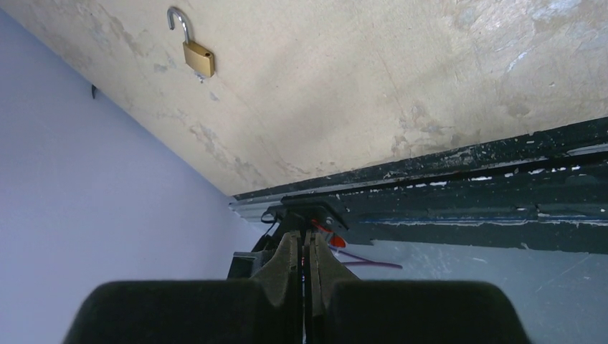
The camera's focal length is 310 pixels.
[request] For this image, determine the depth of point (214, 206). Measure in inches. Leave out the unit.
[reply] 31.0
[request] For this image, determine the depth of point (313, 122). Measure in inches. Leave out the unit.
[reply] 14.1
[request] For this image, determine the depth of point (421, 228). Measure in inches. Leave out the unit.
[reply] 16.0
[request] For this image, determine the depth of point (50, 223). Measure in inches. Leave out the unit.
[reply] 23.6
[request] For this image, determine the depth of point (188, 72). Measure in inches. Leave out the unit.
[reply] 16.2
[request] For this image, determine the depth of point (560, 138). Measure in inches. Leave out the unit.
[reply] 8.8
